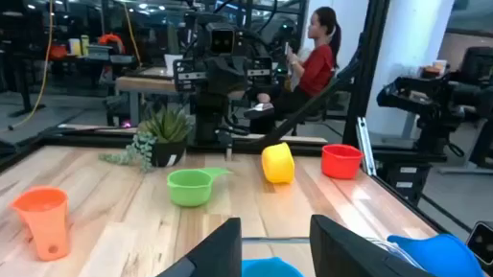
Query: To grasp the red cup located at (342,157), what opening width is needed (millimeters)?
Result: 79 millimeters
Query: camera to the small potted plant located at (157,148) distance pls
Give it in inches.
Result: 23.8 inches
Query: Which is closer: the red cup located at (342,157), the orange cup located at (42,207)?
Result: The orange cup
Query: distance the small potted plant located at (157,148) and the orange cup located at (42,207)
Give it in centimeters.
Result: 23.4 centimeters
